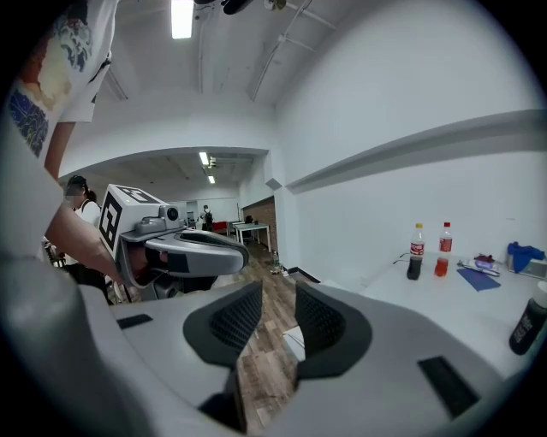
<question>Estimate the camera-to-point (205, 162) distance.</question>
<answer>4.0 m.</answer>
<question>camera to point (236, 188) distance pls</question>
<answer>5.7 m.</answer>
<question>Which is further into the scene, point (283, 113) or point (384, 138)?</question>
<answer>Point (283, 113).</answer>
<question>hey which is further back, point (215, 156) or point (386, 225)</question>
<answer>Point (215, 156).</answer>
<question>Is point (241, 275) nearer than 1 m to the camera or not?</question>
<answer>No.</answer>
